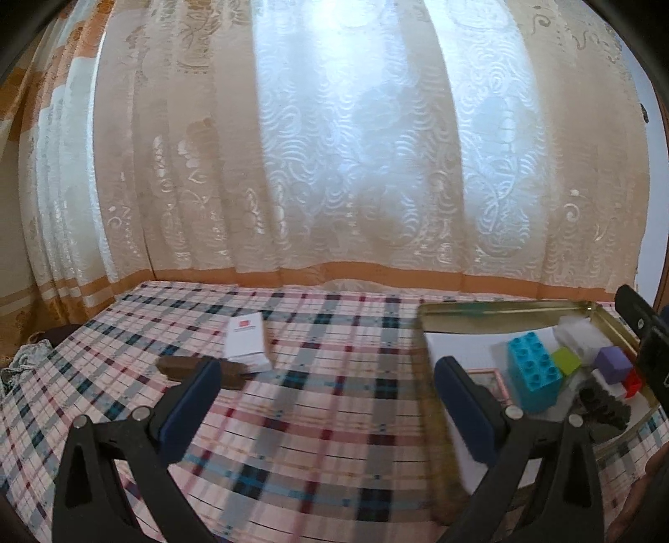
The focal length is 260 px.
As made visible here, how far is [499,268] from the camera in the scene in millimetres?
327

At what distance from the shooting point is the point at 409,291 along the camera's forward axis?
370mm

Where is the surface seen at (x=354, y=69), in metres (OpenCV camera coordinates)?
(0.040, -0.310, 0.267)

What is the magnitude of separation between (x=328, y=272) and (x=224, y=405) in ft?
0.860

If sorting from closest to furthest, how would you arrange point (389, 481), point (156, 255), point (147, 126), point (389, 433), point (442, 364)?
point (442, 364), point (389, 481), point (389, 433), point (147, 126), point (156, 255)

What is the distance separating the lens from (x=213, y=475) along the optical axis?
5.28 inches

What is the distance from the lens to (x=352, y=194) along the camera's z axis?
1.166 feet

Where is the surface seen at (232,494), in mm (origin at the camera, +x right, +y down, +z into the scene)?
(-65, 142, 122)

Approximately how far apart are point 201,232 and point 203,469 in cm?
37.9

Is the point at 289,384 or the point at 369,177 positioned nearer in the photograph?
the point at 289,384

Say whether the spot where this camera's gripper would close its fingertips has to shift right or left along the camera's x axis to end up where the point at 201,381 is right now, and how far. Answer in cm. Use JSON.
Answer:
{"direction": "left", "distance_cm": 4.7}

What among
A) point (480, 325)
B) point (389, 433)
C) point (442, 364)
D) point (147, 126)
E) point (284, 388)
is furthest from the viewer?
point (147, 126)

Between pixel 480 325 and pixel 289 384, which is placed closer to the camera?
pixel 289 384

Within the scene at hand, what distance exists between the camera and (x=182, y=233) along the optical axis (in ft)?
1.359

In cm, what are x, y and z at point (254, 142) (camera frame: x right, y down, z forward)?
(-10.0, -19.8, 30.3)

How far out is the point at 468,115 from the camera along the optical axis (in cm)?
24.4

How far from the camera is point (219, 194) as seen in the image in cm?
35.9

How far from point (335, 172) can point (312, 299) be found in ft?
0.623

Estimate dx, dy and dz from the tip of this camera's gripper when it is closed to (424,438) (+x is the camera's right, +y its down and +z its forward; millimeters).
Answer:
(74, 82, 29)

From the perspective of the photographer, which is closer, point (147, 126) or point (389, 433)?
point (389, 433)

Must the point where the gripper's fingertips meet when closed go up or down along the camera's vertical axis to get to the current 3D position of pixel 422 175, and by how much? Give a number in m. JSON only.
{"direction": "up", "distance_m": 0.177}

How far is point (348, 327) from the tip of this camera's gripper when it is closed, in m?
0.178

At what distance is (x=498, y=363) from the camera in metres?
0.209

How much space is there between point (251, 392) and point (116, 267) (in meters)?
0.504

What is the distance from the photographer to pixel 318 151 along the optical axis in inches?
12.72

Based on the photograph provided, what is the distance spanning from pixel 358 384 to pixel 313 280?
0.694ft

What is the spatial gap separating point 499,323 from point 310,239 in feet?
0.935
